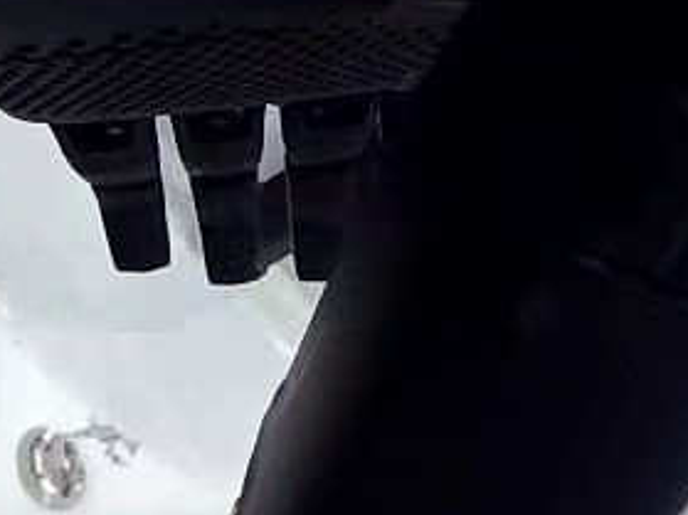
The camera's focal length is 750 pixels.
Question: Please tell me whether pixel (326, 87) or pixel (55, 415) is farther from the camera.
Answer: Looks like pixel (55, 415).

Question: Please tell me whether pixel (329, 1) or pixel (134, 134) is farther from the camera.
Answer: Looks like pixel (134, 134).

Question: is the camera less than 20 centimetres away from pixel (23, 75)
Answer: yes

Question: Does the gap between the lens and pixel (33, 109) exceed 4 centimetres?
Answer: yes

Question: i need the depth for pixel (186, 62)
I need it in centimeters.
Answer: Pixel (186, 62) sits about 7.2 centimetres away.

